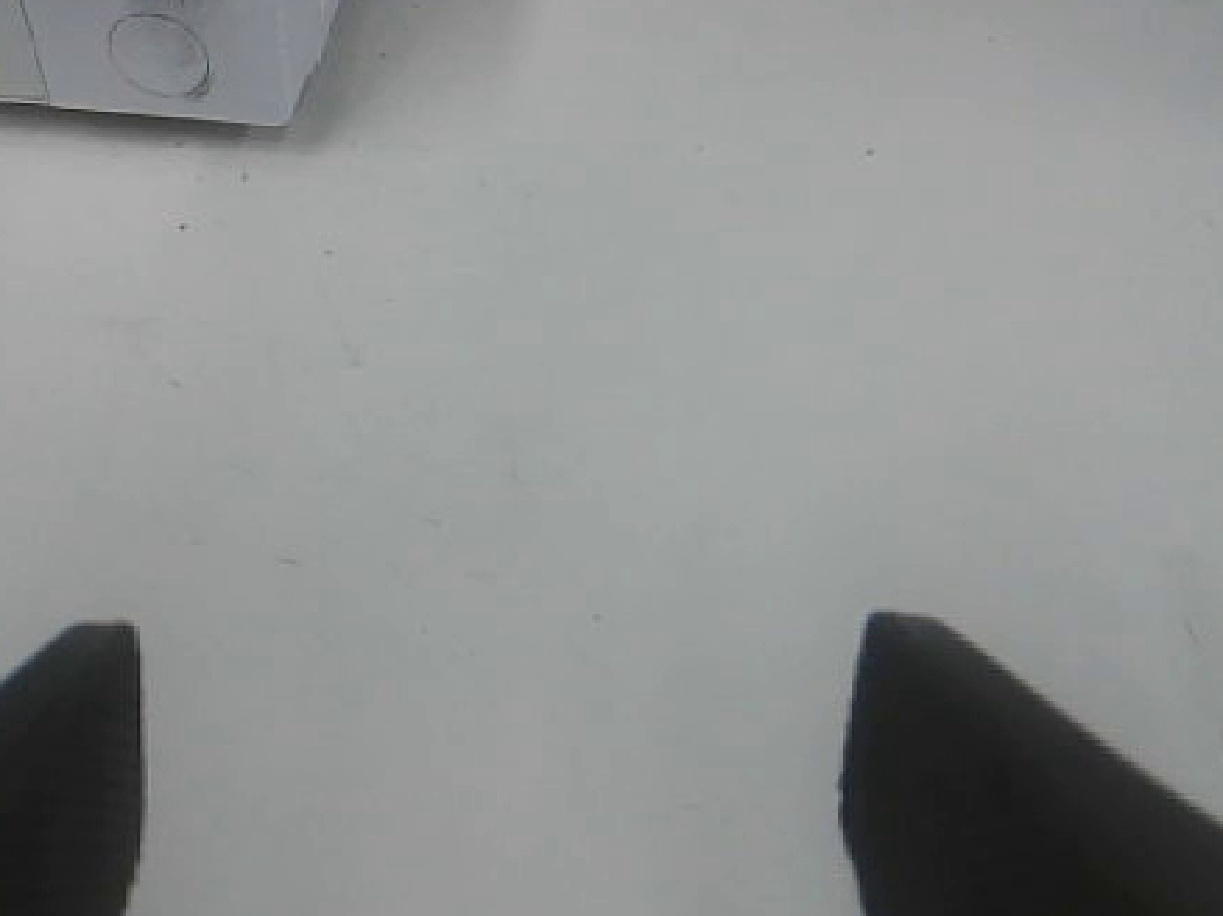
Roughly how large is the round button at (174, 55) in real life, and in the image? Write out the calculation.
Real size ≈ 3.5 cm
Edges: (113, 55), (208, 55)
Size in the image = 208 − 113 = 95 px
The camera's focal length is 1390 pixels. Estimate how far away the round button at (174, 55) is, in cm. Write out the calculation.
Depth = focal length × real size ÷ size in the image = 1390 × 3.5 ÷ 95 = 51.2 cm
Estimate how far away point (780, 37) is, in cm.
60.0
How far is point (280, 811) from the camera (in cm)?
36.8
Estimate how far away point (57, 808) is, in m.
0.096
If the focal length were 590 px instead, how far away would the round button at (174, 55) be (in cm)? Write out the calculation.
Depth = focal length × real size ÷ size in the image = 590 × 3.5 ÷ 95 = 21.7 cm
